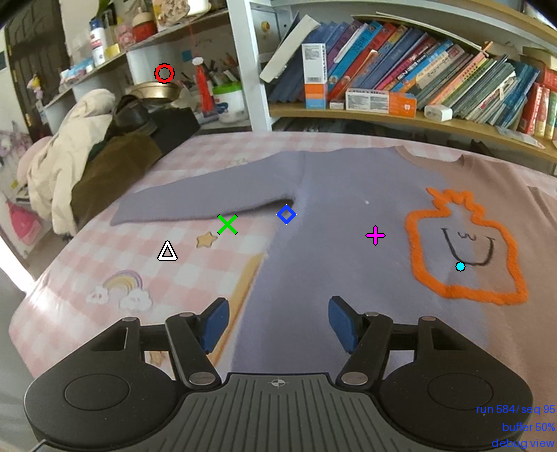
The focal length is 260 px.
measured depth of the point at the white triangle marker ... 277 mm.
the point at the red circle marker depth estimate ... 666 mm.
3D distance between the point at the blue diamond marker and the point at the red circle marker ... 746 mm.
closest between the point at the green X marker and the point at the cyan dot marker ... The point at the cyan dot marker.
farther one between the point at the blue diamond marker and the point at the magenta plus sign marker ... The point at the blue diamond marker.
